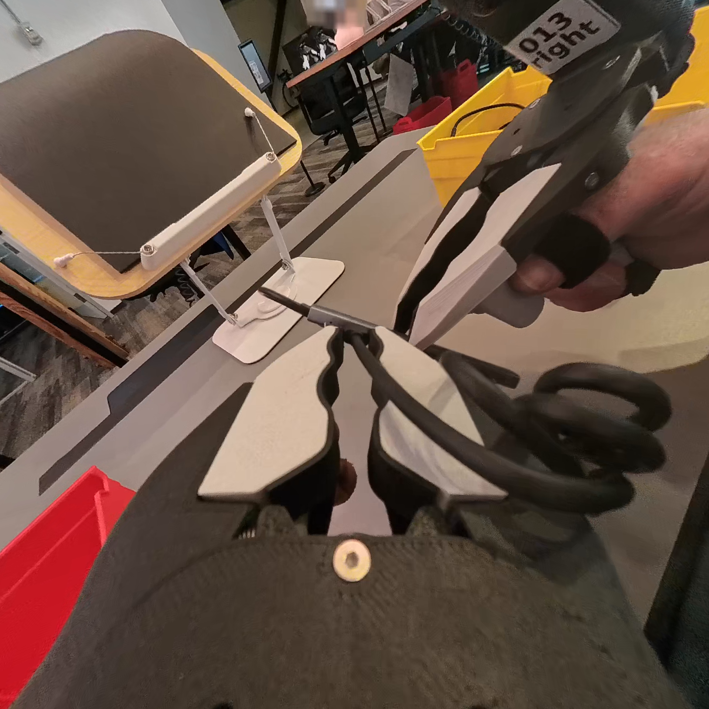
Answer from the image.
Input: Is pixel (x=405, y=20) or is pixel (x=492, y=338) the farther one from the camera?
Output: pixel (x=405, y=20)
Input: Quick one: depth of pixel (x=429, y=41)? Use cm.
Output: 255.4
Input: Tell me the distance from the viewpoint to pixel (x=674, y=252). Use cm.
Output: 15.3
Input: Determine the distance from pixel (x=90, y=223) to pixel (x=674, y=252). Use cm.
Output: 49.2
Input: Need depth of pixel (x=463, y=121) from the camera. Use cm.
Output: 43.5
